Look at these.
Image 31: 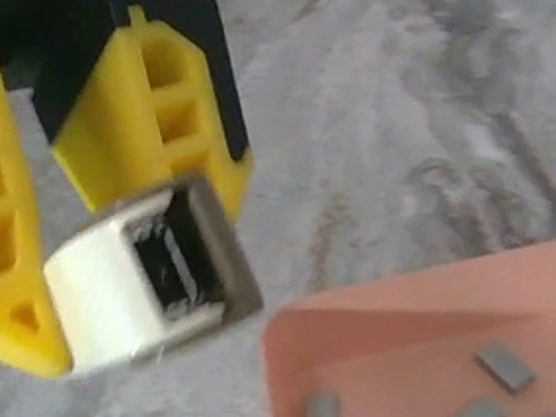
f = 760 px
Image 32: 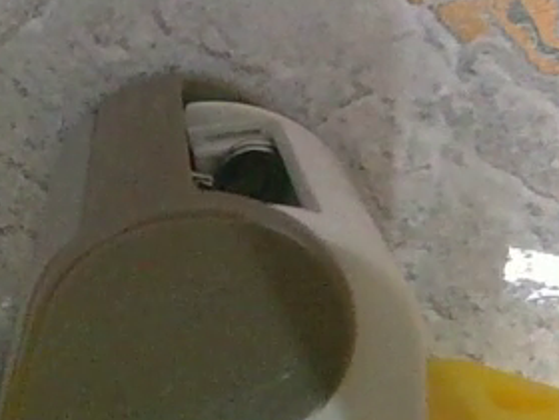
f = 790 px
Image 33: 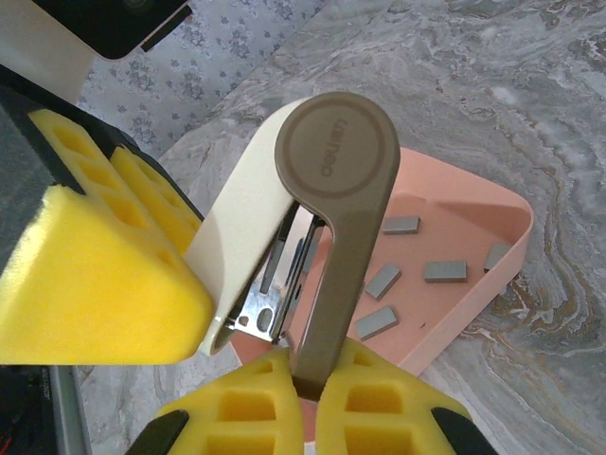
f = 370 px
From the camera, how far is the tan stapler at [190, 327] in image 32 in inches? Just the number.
2.4
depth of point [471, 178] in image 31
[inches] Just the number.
16.2
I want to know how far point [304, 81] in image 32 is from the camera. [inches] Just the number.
3.2
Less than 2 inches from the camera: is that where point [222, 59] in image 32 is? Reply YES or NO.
NO
